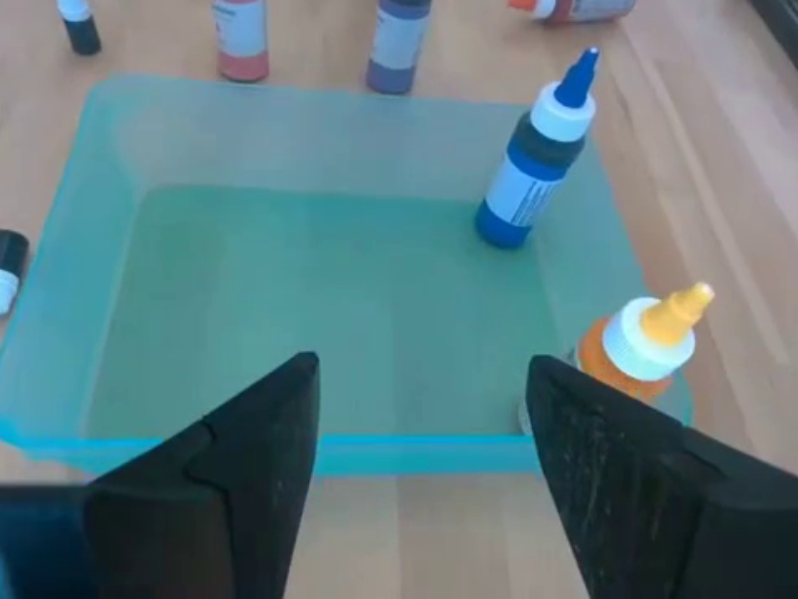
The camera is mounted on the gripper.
A gripper closing on the blue bottle at 547,140 needs an opening of about 3.2 cm.
The object referred to as the blue bottle at 547,140 is roughly 11.0 cm long.
Comparing the teal bin and the blue bottle at 547,140, the more distant object is the teal bin.
The estimated depth of the yellow-orange bottle at 632,350 from the camera is 19.2 cm.
